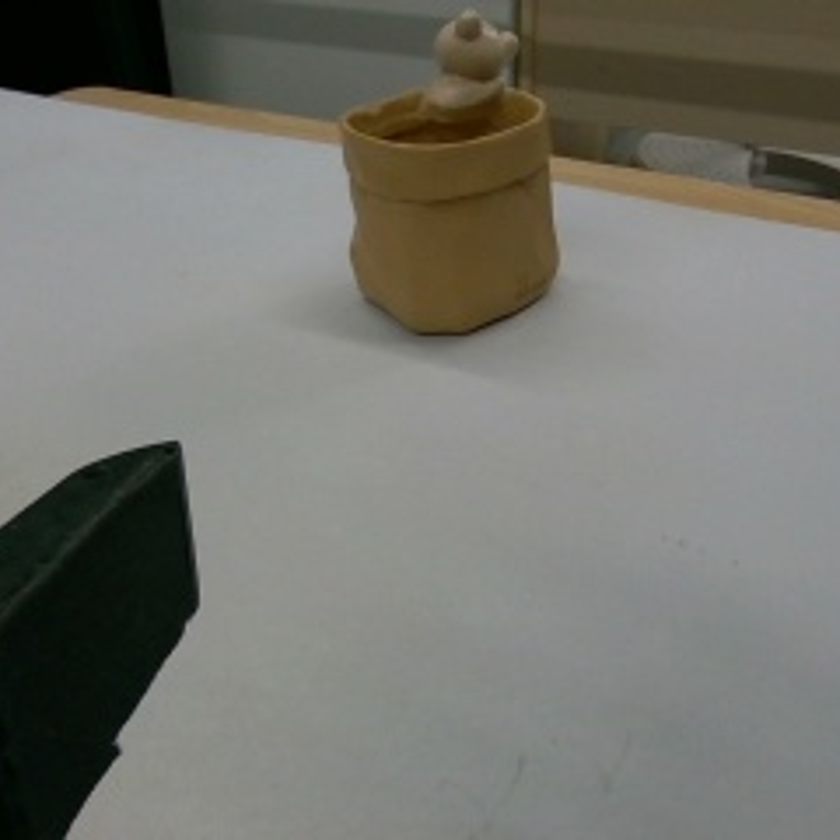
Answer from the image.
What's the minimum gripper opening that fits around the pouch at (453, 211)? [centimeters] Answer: 7.2
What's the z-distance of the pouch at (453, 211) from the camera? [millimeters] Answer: 263
